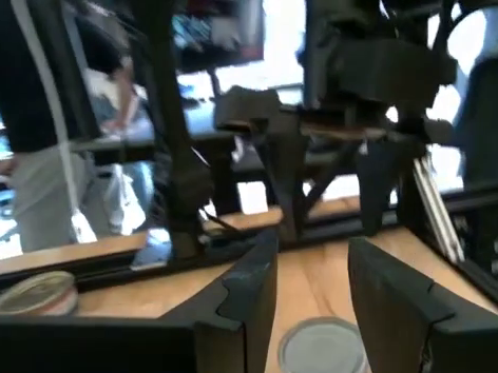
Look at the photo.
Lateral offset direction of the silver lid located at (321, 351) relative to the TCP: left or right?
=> right
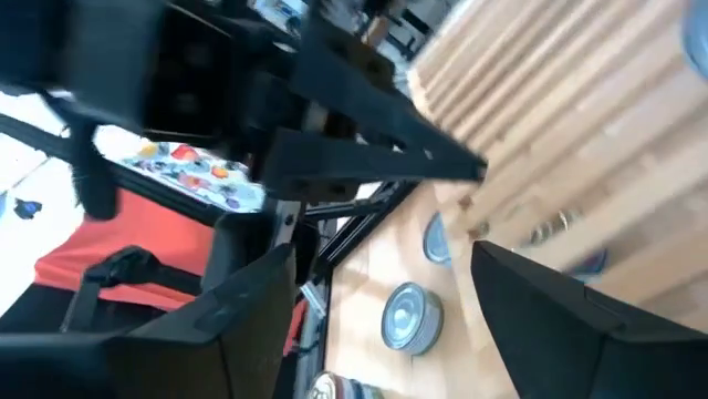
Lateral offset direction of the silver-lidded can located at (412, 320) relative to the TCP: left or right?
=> right
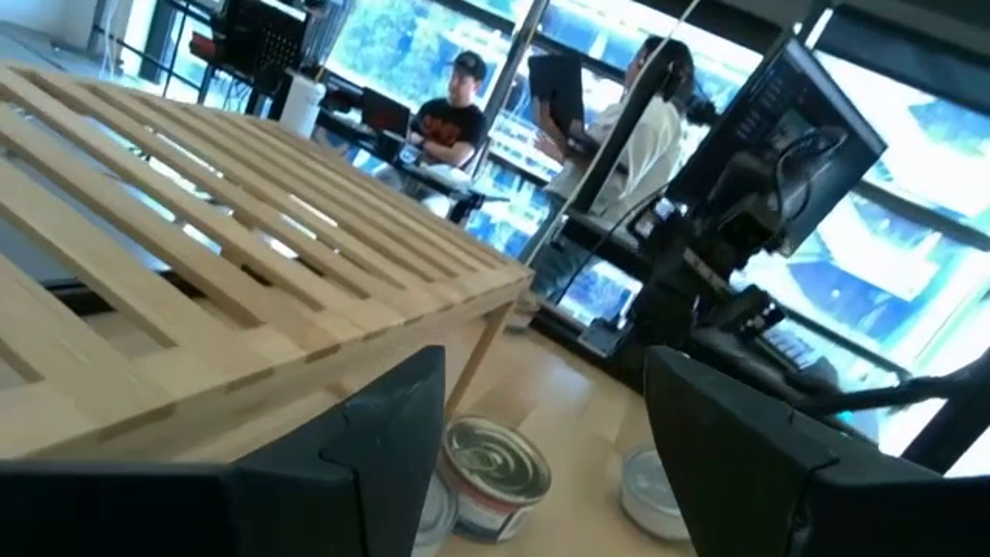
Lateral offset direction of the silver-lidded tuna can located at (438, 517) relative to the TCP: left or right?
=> left
